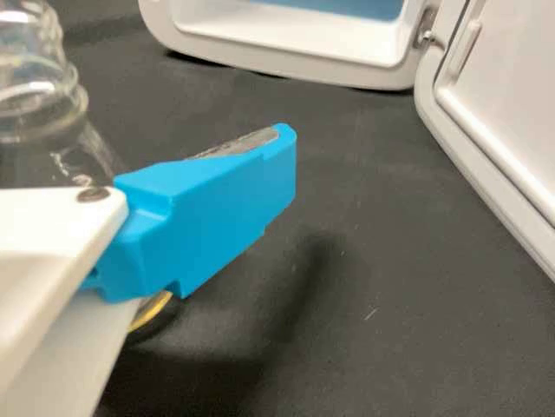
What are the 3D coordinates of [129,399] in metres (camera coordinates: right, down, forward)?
(-0.064, 0.084, 0.169)

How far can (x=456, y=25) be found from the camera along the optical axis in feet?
0.881

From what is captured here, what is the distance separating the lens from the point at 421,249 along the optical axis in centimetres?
23.3

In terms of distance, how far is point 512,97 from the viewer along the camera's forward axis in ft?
0.779

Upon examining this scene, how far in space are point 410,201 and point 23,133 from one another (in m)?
0.222

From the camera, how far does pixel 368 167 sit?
281 mm

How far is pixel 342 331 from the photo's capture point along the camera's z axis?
19.5cm

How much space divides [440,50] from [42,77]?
272mm

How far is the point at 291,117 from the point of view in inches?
12.51

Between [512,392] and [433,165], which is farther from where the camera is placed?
[433,165]

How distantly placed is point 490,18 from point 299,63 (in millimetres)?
155

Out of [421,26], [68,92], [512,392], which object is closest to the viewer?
[68,92]

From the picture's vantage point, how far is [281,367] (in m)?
0.181

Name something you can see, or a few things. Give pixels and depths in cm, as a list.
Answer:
- open door (504,131): 24.6 cm

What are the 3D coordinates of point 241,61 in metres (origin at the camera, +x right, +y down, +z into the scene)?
(-0.031, -0.139, 0.357)

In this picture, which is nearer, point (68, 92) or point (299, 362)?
point (68, 92)

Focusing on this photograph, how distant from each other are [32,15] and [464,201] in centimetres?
25.8

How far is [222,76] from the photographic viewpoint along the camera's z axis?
0.354 metres
